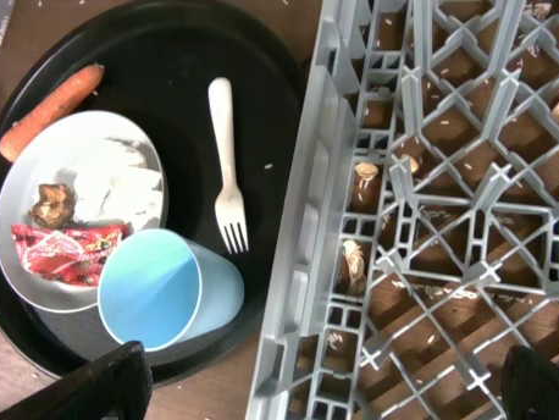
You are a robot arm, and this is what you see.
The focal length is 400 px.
Suppose a sheet of paper hides the photo's right half. Would most of the red wrapper at (64, 255) be hidden?
=> no
If the picture were reflected across its vertical centre line, is the carrot at (59, 104) then to the left or right of the light-blue cup at (170, 286)?
=> right
For the light-blue cup at (170, 286) to have a larger x coordinate than the carrot at (59, 104), which way must the x-axis increase across the image: right or left?
=> right
Would cropping away the left half of this picture keep the red wrapper at (64, 255) in view?
=> no
